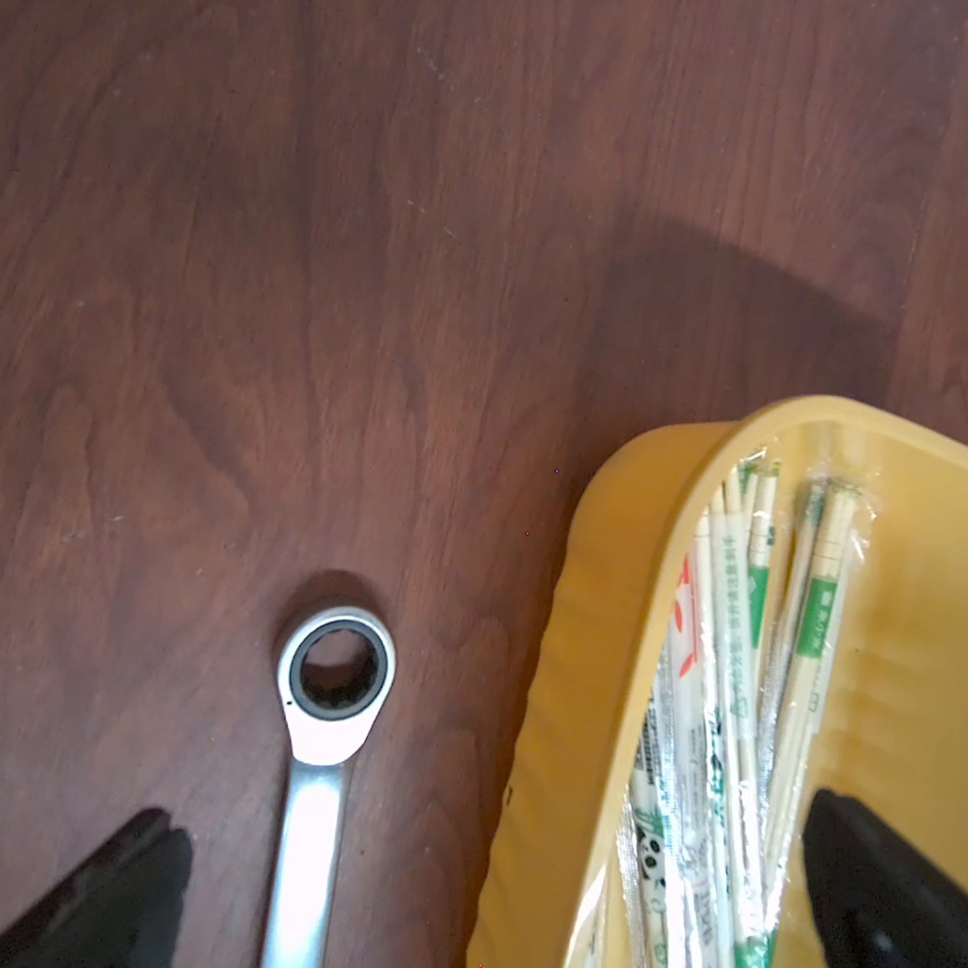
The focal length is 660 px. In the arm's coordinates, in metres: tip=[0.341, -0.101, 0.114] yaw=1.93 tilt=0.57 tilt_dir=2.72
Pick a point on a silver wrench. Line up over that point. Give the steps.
Silver wrench: pixel (326, 715)
Spot straight below the gripper: (370, 617)
Error right in the image ≈ -0.012 m
Error up in the image ≈ -0.023 m
Image right, in the arm's axes = (cos(yaw), sin(yaw)) = (cos(1.93), sin(1.93)) = (-0.352, 0.936)
Image up, in the arm's axes = (-sin(yaw), cos(yaw)) = (-0.936, -0.352)
Move = error right × image right + error up × image up = -0.012 × (-0.352, 0.936) + (-0.023) × (-0.936, -0.352) = (0.026, -0.003) m
Goal = tip + move = (0.341, -0.101) + (0.026, -0.003) = (0.367, -0.104) m
Length of the move = √(0.026² + (-0.003)²) = 0.026 m
Lined up before moving (within 0.02 m)? 0.026 ≥ 0.02, so no
